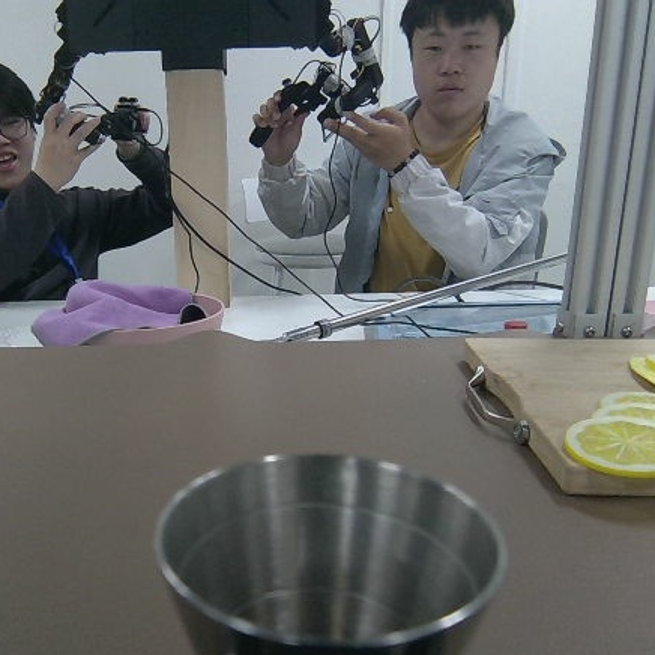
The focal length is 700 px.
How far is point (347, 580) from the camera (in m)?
0.199
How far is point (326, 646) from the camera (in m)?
0.131
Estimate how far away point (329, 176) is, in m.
1.366
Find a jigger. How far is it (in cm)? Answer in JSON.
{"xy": [331, 579], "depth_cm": 20.0}
